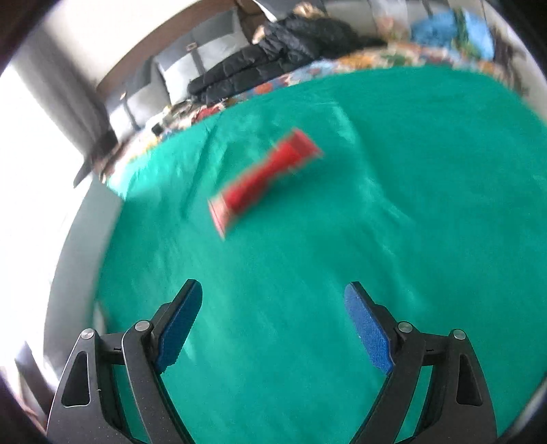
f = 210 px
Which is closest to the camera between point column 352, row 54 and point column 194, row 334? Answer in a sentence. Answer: That's point column 194, row 334.
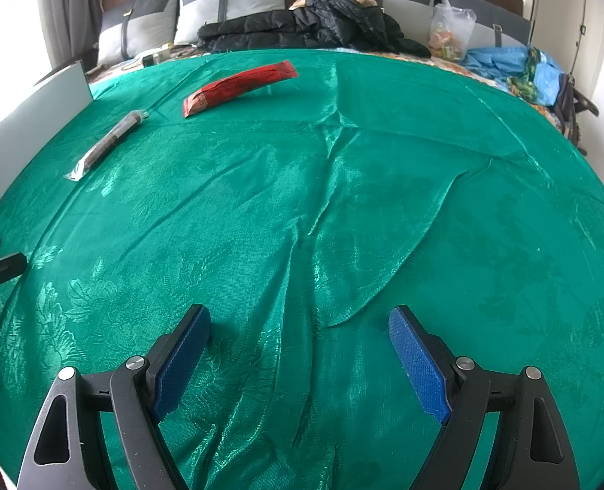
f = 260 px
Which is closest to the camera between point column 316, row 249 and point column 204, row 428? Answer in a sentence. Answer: That's point column 204, row 428.
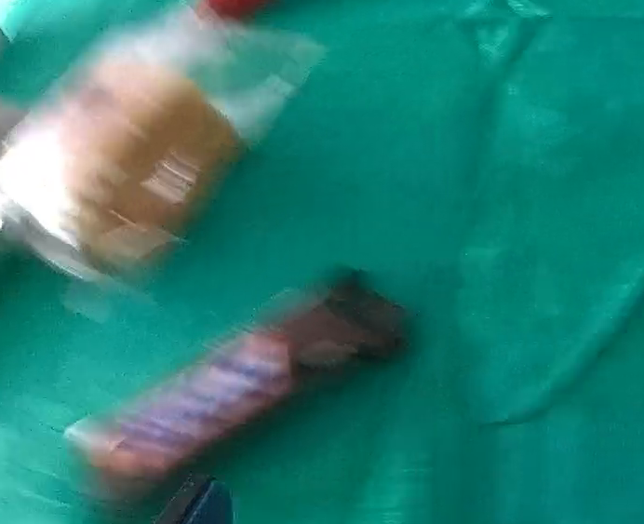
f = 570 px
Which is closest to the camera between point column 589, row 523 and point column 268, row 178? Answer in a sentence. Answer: That's point column 589, row 523.
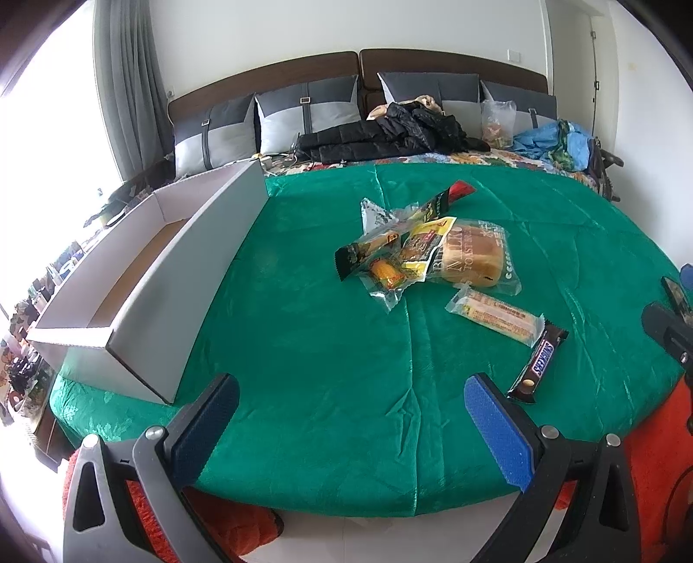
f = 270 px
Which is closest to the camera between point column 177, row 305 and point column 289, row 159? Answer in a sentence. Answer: That's point column 177, row 305.
